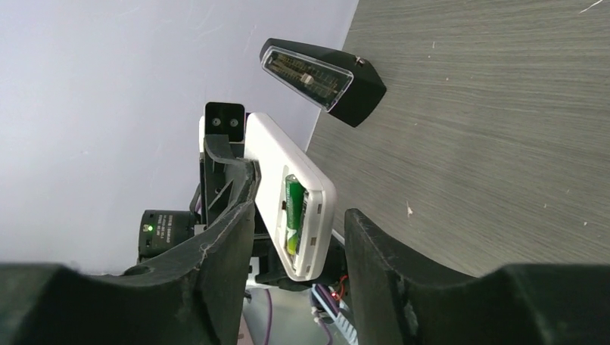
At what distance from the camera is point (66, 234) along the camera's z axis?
0.644 meters

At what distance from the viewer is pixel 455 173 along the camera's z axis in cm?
41.0

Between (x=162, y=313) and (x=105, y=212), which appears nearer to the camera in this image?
(x=162, y=313)

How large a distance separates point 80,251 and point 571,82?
0.843 metres

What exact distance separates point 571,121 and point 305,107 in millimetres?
535

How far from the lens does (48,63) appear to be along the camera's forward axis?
0.542 meters

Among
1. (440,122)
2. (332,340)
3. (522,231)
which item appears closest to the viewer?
(522,231)

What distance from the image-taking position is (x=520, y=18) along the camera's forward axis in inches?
14.90

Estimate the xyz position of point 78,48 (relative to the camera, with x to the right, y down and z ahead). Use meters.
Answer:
(-0.386, -0.212, 0.553)

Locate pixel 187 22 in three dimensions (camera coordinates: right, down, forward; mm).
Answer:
(-220, -281, 611)

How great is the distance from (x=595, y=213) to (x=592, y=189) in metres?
0.022

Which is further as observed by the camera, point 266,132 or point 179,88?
point 179,88

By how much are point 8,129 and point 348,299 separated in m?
0.635

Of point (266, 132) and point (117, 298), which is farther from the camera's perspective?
point (266, 132)

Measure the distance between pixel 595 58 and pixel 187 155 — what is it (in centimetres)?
65.5

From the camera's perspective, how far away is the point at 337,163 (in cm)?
62.5

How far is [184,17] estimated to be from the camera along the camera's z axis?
605mm

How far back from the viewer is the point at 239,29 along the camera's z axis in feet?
2.143

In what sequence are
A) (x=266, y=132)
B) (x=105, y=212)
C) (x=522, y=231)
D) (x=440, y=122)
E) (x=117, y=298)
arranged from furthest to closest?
(x=105, y=212)
(x=440, y=122)
(x=522, y=231)
(x=266, y=132)
(x=117, y=298)

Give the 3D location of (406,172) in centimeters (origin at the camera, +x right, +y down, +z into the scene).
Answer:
(14.9, 0.1, 47.7)

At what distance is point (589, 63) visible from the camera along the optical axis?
313mm

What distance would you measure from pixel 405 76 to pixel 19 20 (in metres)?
0.611

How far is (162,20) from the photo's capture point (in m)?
0.592
